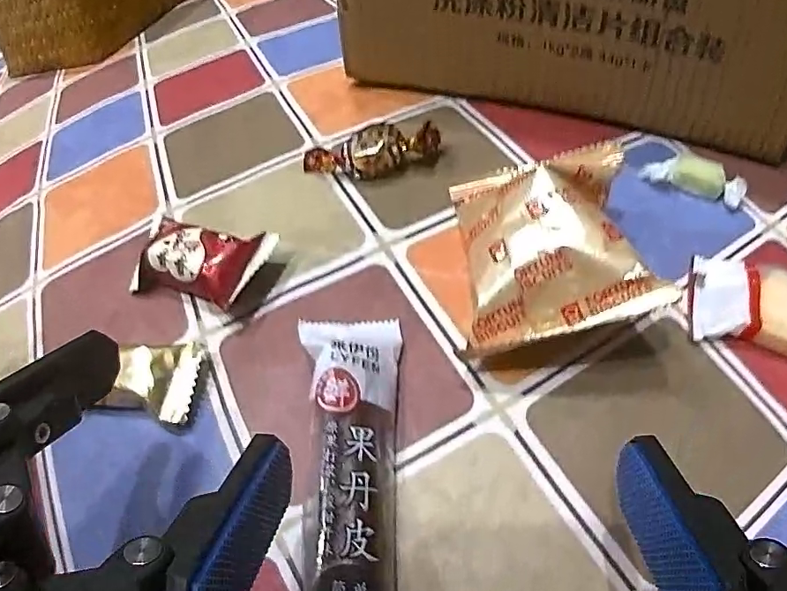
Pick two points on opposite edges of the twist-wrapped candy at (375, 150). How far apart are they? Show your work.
True span ≈ 6.0 cm
Opposite edges: (303, 168), (440, 135)
Span in pixels = √((440 − 303)² + (168 − 135)²) = 141 px
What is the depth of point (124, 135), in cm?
25.8
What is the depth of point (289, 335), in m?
0.175
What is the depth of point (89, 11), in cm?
30.3
